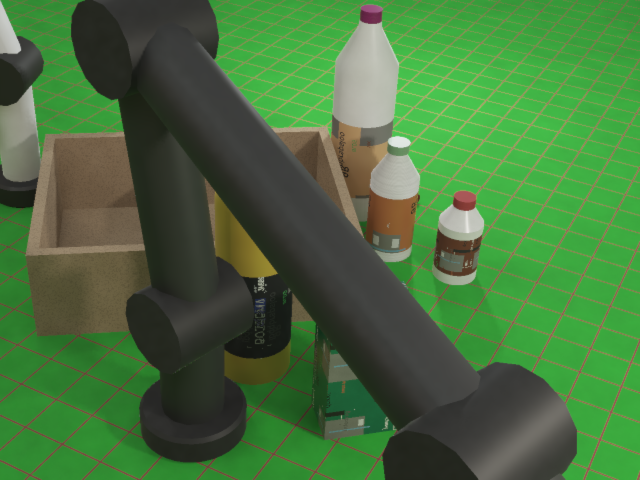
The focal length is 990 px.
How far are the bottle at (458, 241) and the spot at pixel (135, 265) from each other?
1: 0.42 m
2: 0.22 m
1
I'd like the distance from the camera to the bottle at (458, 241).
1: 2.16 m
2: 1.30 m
2
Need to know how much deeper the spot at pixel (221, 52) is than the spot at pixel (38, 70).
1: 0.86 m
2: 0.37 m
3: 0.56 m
3
